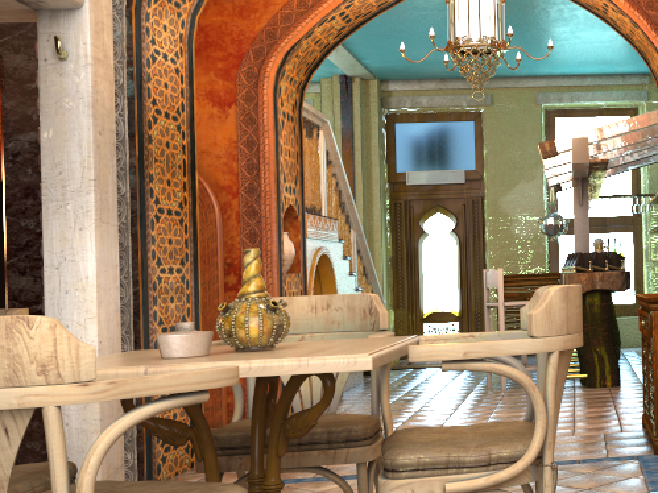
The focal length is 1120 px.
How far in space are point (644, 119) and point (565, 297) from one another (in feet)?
26.8

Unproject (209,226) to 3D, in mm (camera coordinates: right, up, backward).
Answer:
(-989, 178, -10923)

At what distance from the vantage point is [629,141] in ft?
41.6

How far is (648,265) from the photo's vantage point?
1773 centimetres

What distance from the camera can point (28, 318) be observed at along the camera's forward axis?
2.95m

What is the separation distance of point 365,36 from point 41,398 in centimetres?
1277

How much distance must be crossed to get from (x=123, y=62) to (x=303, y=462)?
3.86 metres

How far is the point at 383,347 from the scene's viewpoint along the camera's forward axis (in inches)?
146

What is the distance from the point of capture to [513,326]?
1751 centimetres

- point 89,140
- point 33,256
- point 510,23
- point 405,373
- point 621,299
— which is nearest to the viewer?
point 89,140

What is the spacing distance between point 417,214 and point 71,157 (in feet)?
43.9

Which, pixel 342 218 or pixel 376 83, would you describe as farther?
pixel 376 83

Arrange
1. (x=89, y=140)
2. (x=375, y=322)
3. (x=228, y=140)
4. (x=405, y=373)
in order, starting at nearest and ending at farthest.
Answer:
1. (x=375, y=322)
2. (x=89, y=140)
3. (x=228, y=140)
4. (x=405, y=373)

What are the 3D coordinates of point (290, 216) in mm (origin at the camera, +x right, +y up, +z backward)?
(-332, 286, -11687)

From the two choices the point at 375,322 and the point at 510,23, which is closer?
the point at 375,322

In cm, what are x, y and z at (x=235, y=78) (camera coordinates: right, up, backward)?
(-79, 150, -1095)

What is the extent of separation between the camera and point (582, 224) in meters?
12.7

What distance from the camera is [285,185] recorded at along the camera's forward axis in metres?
11.2

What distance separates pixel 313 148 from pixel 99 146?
7404mm

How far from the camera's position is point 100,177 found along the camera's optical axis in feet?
18.3

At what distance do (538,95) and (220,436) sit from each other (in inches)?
561

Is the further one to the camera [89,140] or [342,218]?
[342,218]

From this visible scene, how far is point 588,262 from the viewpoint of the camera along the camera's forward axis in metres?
11.6
